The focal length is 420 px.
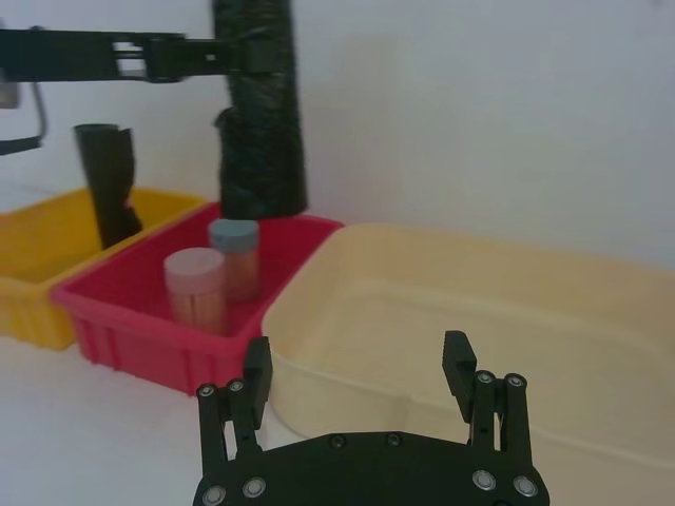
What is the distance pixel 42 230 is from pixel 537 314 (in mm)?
560

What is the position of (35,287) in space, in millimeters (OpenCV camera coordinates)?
(-249, 28, 336)

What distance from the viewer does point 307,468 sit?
0.105 metres

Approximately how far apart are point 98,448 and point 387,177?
38.2 centimetres

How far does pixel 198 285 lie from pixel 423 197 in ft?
0.904

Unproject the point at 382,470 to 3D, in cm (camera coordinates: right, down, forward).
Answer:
(1.1, 5.5, 10.4)

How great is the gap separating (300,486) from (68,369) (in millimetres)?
338

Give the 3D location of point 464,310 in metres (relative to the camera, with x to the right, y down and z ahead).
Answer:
(0.131, 0.060, 0.434)

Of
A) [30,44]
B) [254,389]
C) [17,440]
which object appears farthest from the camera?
[17,440]

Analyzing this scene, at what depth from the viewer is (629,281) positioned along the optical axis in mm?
406

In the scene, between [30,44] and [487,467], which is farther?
[30,44]

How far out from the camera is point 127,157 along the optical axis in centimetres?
44.2

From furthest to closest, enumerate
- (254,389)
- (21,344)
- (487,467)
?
1. (21,344)
2. (254,389)
3. (487,467)

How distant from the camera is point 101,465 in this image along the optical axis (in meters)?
0.278

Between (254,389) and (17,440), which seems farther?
(17,440)

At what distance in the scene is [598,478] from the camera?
0.219 metres

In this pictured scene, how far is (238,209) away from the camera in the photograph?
12.11 inches

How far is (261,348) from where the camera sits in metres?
0.161

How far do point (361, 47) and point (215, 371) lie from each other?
1.169 ft

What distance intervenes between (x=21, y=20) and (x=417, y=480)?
2.342ft

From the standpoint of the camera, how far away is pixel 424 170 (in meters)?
0.476

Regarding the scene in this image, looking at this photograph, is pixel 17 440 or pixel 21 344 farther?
pixel 21 344

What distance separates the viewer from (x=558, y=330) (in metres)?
0.400
